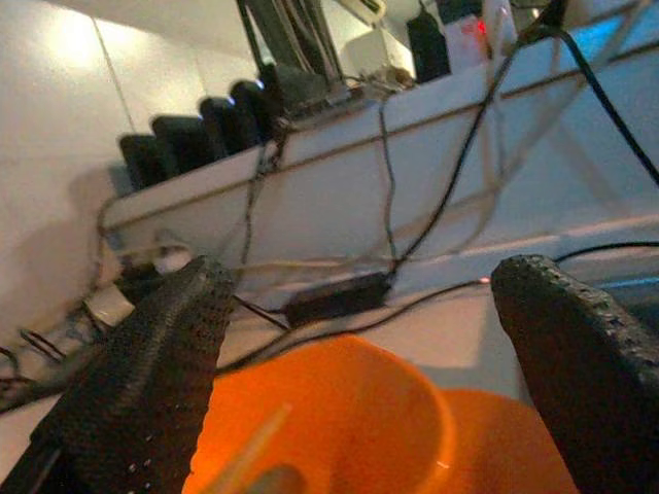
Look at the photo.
depth to the point at (555,94) ... 15.8 inches
depth difference (the point at (44,44) farther than the point at (380,325)) ... 10.7 inches
depth of the point at (379,174) ... 19.6 inches
true distance the point at (465,105) to the point at (380,325) ... 9.8 inches
estimated depth of the point at (145,253) ... 26.1 inches
the point at (380,180) camera distance ... 19.7 inches
